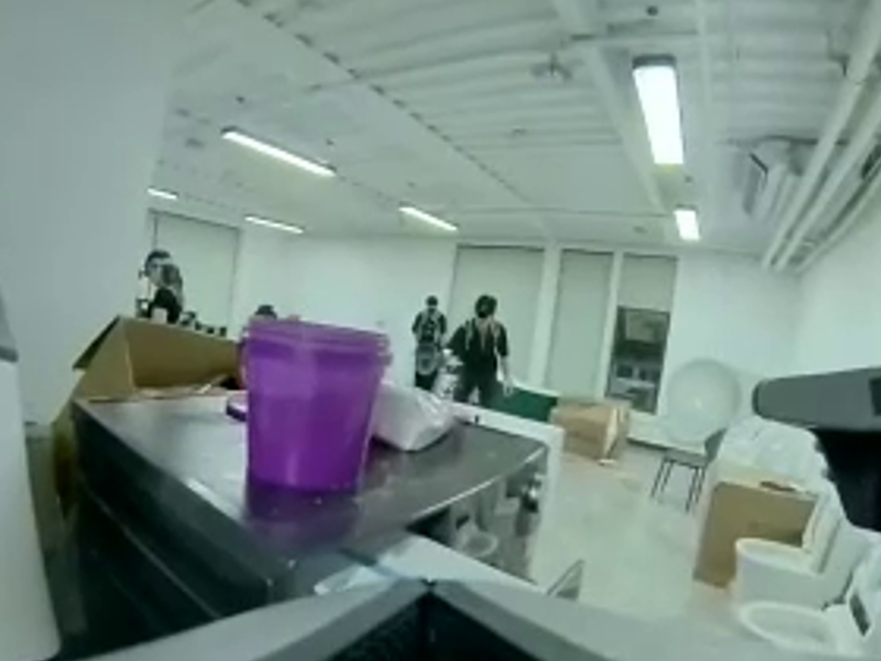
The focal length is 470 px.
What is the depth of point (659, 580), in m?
2.358
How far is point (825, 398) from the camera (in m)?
0.204
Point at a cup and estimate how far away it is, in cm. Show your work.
Location: (313, 404)
Edges: (246, 407), (372, 407)
Apparent size = 372 - 246 = 126 px
Real size ≈ 13.2 cm
Distance from the camera = focal length * real size / apparent size = 470 * 13.2 / 126 = 49.2 cm
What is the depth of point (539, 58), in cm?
221.8
